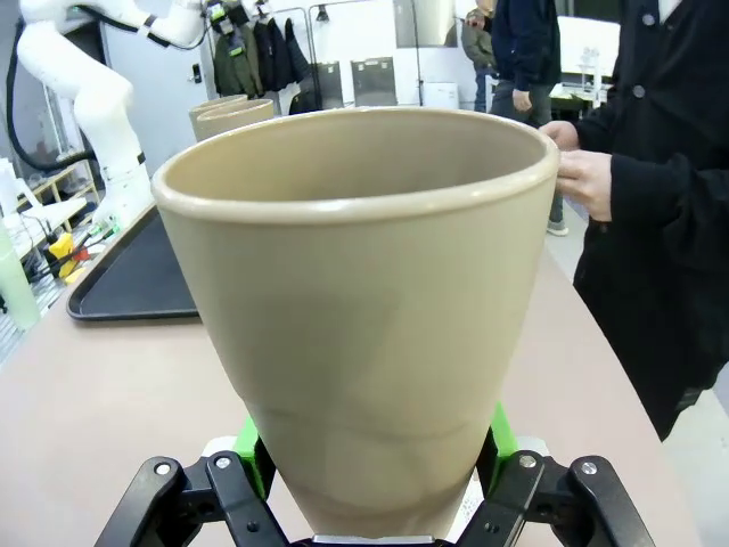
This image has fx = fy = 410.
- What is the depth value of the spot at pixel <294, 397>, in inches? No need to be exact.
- 3 inches
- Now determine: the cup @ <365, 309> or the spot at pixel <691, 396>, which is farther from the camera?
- the spot at pixel <691, 396>
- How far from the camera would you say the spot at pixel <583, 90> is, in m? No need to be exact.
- 2.51 meters
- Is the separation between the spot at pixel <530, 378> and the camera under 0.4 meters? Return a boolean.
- true
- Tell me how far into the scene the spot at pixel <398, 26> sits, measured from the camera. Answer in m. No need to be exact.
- 3.49 meters
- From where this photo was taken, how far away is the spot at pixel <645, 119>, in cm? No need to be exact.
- 39 centimeters
